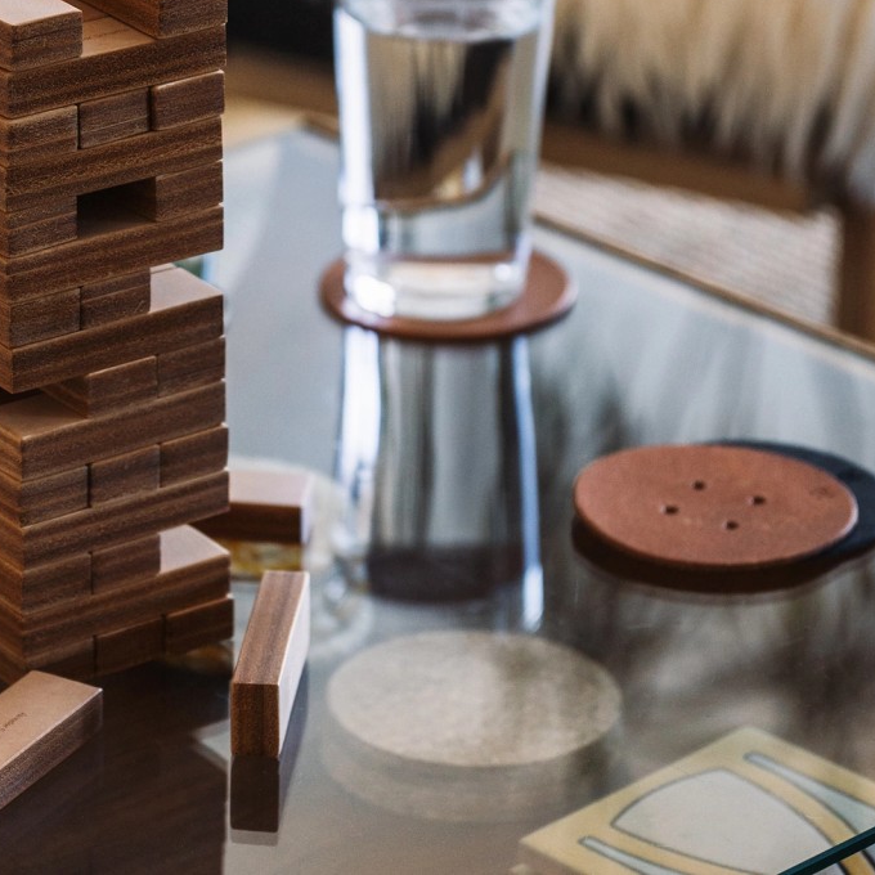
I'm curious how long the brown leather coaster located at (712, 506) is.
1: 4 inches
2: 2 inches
1: 4 inches
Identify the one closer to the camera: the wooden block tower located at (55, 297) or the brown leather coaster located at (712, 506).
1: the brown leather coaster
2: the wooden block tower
2: the wooden block tower
